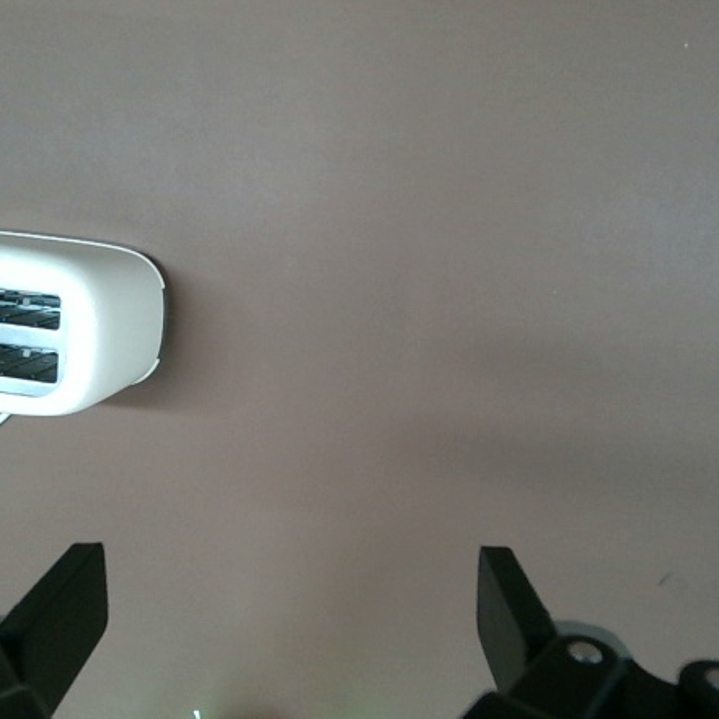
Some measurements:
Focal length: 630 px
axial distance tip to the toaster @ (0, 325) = 32.8cm.
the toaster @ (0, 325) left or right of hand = Left.
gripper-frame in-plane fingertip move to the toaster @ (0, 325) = 24.6cm left / 4.9cm up.
